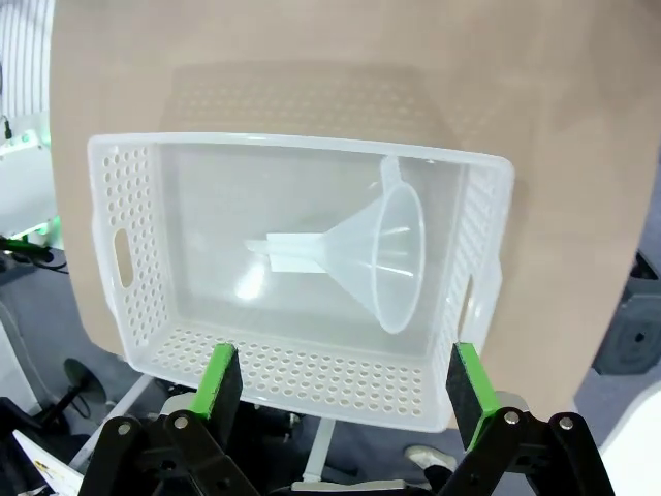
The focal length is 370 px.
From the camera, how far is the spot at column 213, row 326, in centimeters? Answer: About 36.0cm
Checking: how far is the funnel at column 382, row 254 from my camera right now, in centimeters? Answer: About 30.2cm
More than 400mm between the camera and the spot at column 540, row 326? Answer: No
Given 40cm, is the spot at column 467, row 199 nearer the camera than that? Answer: Yes
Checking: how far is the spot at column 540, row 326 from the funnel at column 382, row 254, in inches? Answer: About 6.4in
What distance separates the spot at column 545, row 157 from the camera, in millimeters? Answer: About 249mm
